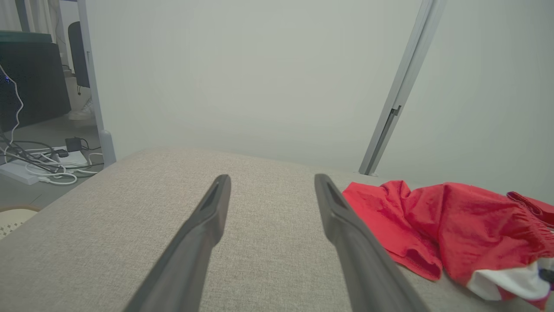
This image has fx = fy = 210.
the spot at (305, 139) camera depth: 74.7 centimetres
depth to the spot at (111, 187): 31.3 centimetres
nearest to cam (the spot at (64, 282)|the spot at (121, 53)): The spot at (64, 282)
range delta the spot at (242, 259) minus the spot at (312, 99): -46.0 centimetres
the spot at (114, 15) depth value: 59.1 centimetres
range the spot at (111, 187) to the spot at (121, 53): 55.7 centimetres
